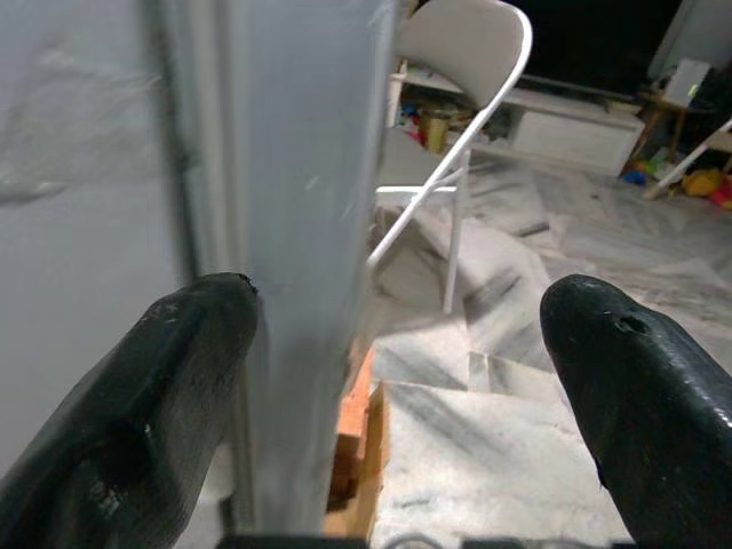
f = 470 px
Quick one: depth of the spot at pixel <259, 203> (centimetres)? 9.8 cm.
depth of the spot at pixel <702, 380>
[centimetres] 6.3 cm.
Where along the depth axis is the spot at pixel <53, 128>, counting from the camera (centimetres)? 8.3 cm.
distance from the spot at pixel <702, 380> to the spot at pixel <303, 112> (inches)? 3.2 in.
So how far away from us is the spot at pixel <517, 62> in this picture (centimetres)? 86.5 cm.
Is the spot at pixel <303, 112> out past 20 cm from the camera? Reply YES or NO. NO.
